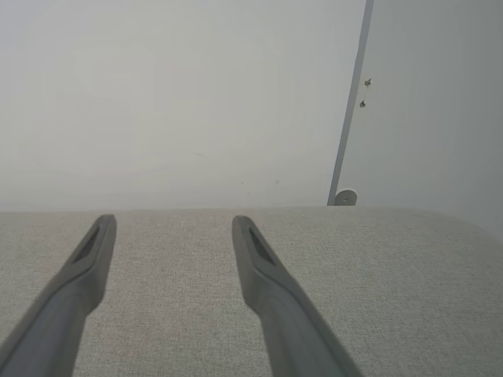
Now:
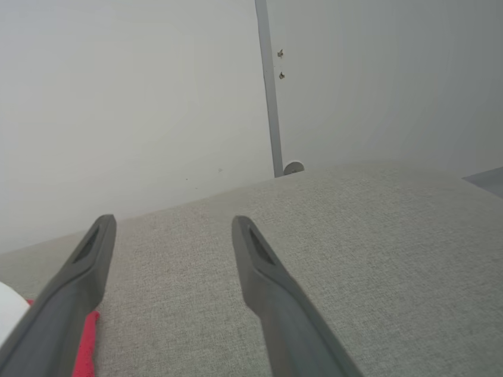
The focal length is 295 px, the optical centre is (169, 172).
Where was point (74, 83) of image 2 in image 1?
[162, 69]
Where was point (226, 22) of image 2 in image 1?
[325, 43]
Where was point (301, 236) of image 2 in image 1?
[359, 274]
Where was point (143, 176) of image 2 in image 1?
[201, 170]
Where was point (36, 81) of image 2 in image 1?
[127, 60]
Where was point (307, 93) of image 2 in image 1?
[383, 127]
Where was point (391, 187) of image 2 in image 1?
[455, 248]
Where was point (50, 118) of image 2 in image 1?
[131, 96]
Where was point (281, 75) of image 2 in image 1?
[362, 104]
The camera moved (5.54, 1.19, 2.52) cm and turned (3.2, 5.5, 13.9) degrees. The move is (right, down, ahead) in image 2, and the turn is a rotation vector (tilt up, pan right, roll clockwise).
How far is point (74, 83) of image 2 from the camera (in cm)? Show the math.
In image 1: (162, 69)
Lens distortion: small
Without the rotation = (162, 69) rotated by (-3.2, -5.5, -13.9) degrees = (112, 94)
Parallax in x = 112 - 74 = 38 px
Pixels from centre = 112 - 169 = -57 px
Depth = (focal length × move right - pixels from centre × move ahead) / parallax = (295 × 5.54 - (-57) × 2.52) / 38 = (1634.3 - (-143.64)) / 38 = 1777.94 / 38 = 46.8 cm
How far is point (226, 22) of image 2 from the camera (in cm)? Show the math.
In image 1: (325, 43)
Lens distortion: small
Without the rotation = (325, 43) rotated by (-3.2, -5.5, -13.9) degrees = (257, 39)
Parallax in x = 257 - 226 = 31 px
Pixels from centre = 257 - 169 = 88 px
Depth = (focal length × move right - pixels from centre × move ahead) / parallax = (295 × 5.54 - 88 × 2.52) / 31 = (1634.3 - 221.76) / 31 = 1412.54 / 31 = 45.6 cm
